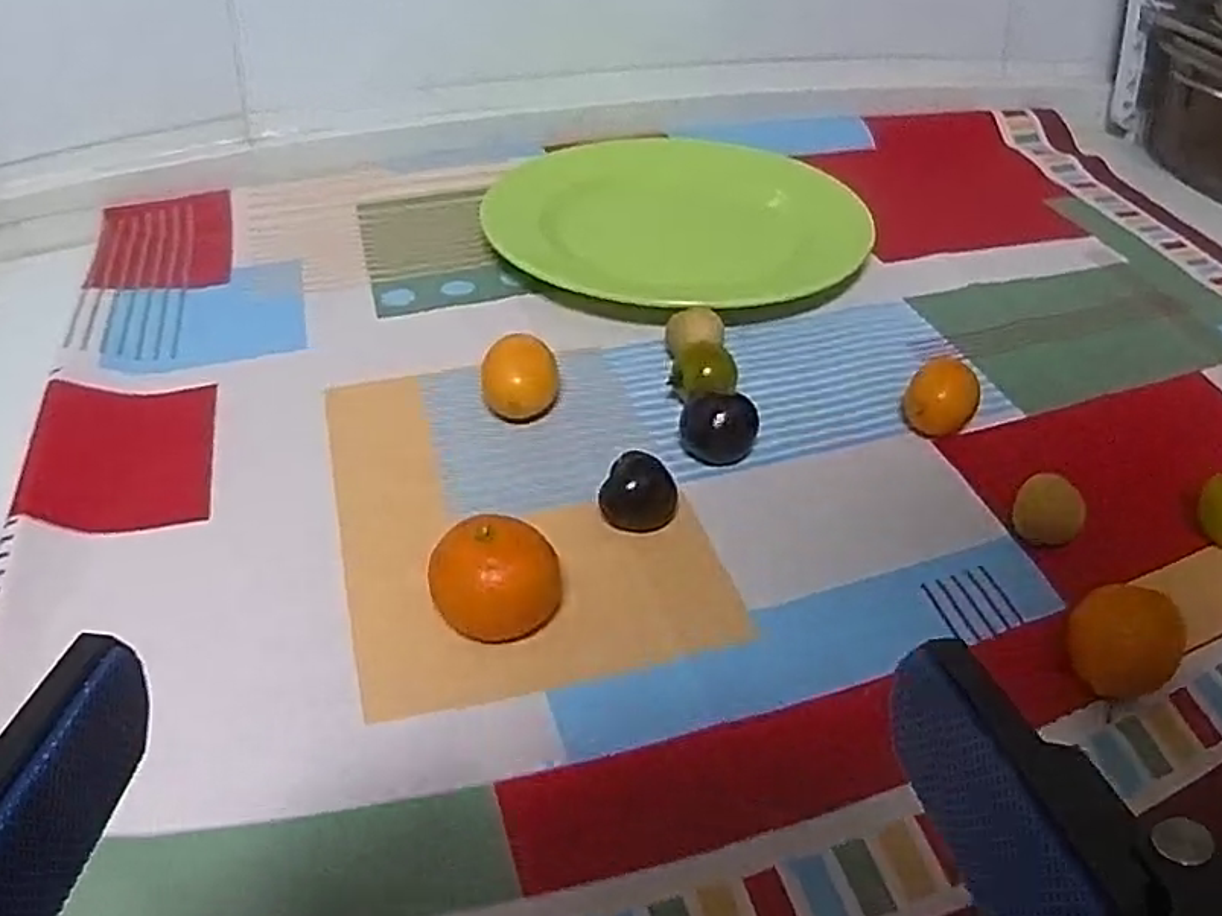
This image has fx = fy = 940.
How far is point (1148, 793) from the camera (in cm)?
21.6
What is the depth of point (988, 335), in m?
0.429
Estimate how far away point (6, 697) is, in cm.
25.8
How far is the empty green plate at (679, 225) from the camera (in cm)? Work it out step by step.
Real span ≈ 22.0 cm
Edges: (480, 225), (874, 225)
Apparent span = 874 - 480 = 394 px
Distance = focal length × real span / apparent span = 940 × 22.0 / 394 = 52.5 cm
